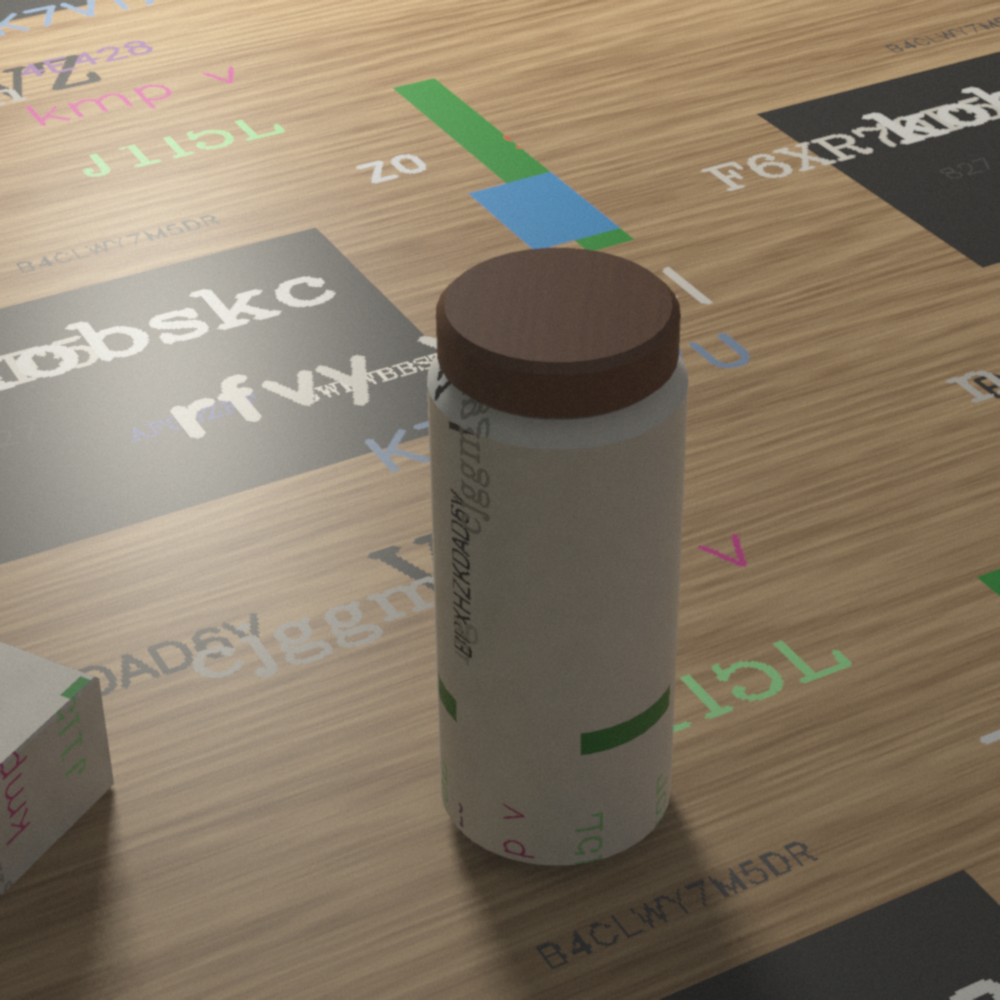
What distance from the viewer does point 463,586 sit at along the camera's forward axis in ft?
1.780

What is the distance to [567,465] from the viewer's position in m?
0.511

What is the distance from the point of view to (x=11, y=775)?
1.871 ft

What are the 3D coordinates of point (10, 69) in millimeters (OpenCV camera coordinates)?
(-212, -187, 994)

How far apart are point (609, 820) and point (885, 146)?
43.3 cm

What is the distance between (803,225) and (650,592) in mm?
360

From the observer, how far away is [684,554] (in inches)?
27.51

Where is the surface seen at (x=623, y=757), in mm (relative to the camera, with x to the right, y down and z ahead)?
(30, 64, 566)

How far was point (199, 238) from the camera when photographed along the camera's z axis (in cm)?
86.7

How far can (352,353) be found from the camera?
0.797 m

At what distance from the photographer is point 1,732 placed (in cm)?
57.6

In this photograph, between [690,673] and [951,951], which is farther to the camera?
[690,673]

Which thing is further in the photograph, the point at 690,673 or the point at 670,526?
the point at 690,673

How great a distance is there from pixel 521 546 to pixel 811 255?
359 millimetres

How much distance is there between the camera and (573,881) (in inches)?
23.00

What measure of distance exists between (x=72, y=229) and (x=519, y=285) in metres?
0.388

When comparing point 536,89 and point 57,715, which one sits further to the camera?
point 536,89
